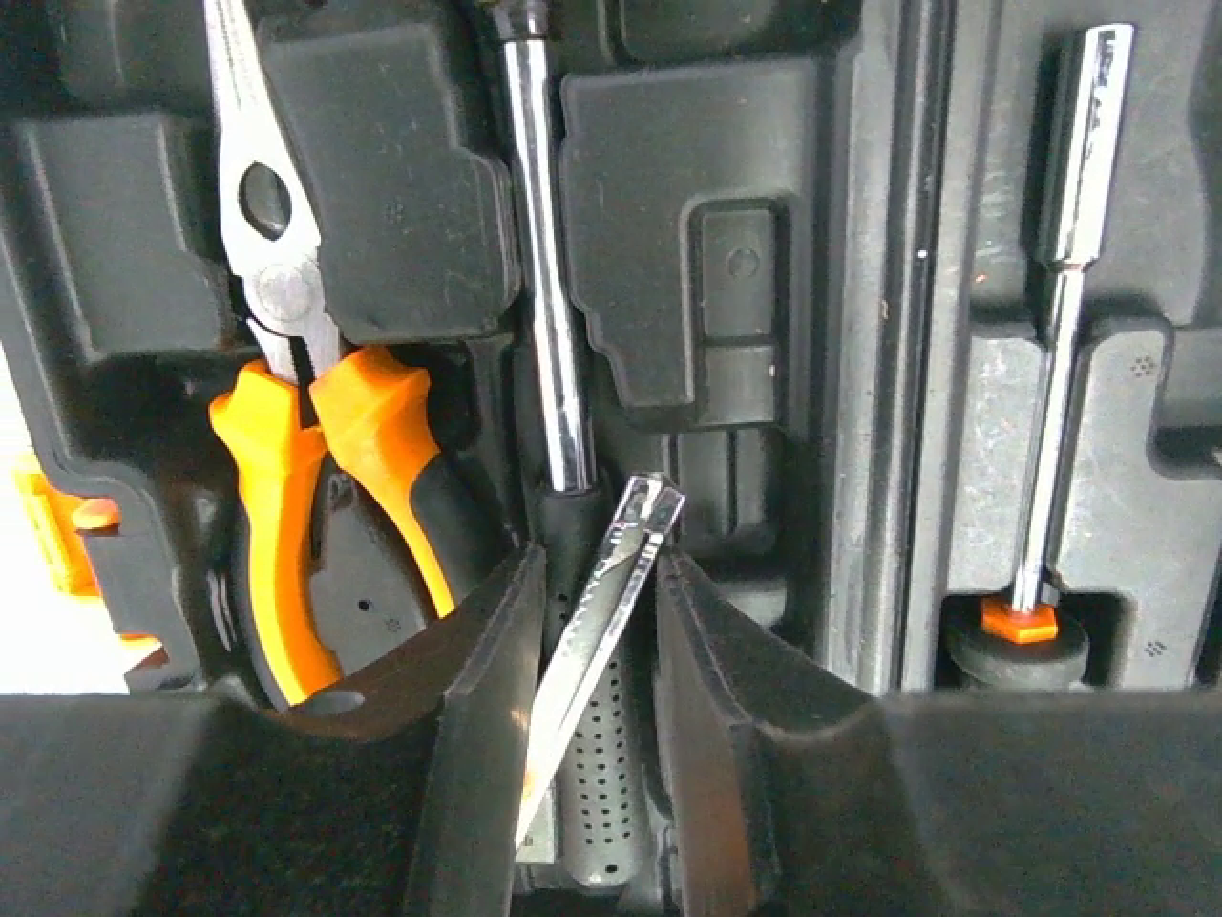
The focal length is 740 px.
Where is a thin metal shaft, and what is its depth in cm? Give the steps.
Pixel: (527, 75)
Edges: (523, 41), (574, 491)
Size in pixels = sqrt((574 - 523)**2 + (491 - 41)**2) = 453 px
Physical size ~ 7.6 cm
Distance = focal length * physical size / size in pixels = 740 * 7.6 / 453 = 12.4 cm
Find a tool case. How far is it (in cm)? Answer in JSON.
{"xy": [804, 180], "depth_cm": 11.1}
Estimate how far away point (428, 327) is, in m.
0.125
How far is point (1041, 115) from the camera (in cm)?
11.7
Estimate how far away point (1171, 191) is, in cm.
12.0
